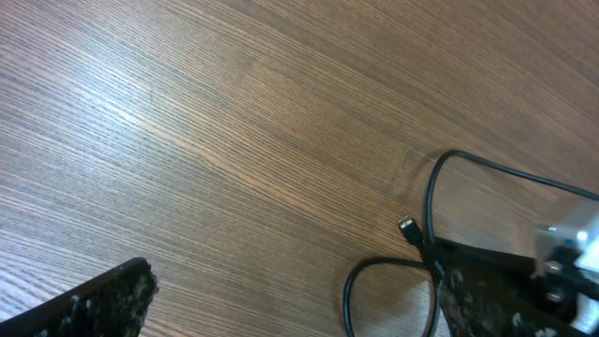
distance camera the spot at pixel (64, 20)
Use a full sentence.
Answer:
The spot at pixel (64, 20) lies at roughly 22.5 centimeters from the camera.
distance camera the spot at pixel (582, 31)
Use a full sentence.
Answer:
The spot at pixel (582, 31) lies at roughly 35.6 centimeters from the camera.
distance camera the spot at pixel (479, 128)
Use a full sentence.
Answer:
The spot at pixel (479, 128) lies at roughly 31.2 centimeters from the camera.
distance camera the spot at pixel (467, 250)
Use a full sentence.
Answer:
The spot at pixel (467, 250) lies at roughly 25.1 centimeters from the camera.
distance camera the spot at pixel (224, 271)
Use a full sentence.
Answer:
The spot at pixel (224, 271) lies at roughly 24.3 centimeters from the camera.
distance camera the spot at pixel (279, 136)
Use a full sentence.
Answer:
The spot at pixel (279, 136) lies at roughly 26.0 centimeters from the camera.
